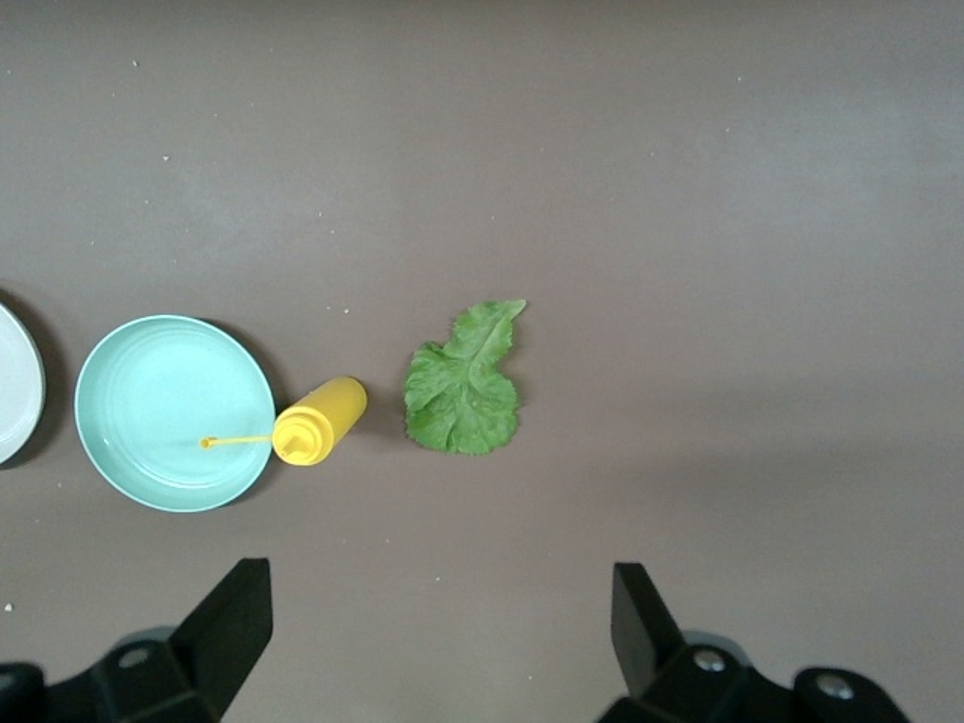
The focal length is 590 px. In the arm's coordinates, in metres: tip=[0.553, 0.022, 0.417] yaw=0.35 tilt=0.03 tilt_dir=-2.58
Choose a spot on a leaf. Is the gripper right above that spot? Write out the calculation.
Leaf: at (460, 399)
Where the gripper would land: (482, 375)
Gap right in the image ≈ -0.023 m
Gap up in the image ≈ -0.026 m
Image right, in the arm's axes = (cos(yaw), sin(yaw)) = (cos(0.35), sin(0.35)) = (0.939, 0.343)
Image up, in the arm's axes = (-sin(yaw), cos(yaw)) = (-0.343, 0.939)
Move = gap right × image right + gap up × image up = -0.023 × (0.939, 0.343) + (-0.026) × (-0.343, 0.939) = (-0.013, -0.032) m
Goal = tip + move = (0.553, 0.022) + (-0.013, -0.032) = (0.540, -0.010) m
Distance to move = √((-0.013)² + (-0.032)²) = 0.035 m
Lined up (within 0.02 m)? 0.035 ≥ 0.02, so no
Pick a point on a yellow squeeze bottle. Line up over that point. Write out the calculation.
Yellow squeeze bottle: at (312, 425)
Where the gripper would land: (482, 375)
Gap right in the image ≈ -0.126 m
Gap up in the image ≈ -0.019 m
Image right, in the arm's axes = (cos(yaw), sin(yaw)) = (cos(0.35), sin(0.35)) = (0.939, 0.343)
Image up, in the arm's axes = (-sin(yaw), cos(yaw)) = (-0.343, 0.939)
Move = gap right × image right + gap up × image up = -0.126 × (0.939, 0.343) + (-0.019) × (-0.343, 0.939) = (-0.112, -0.061) m
Goal = tip + move = (0.553, 0.022) + (-0.112, -0.061) = (0.441, -0.039) m
Distance to move = √((-0.112)² + (-0.061)²) = 0.128 m
Already lined up (within 0.02 m)? 0.128 ≥ 0.02, so no
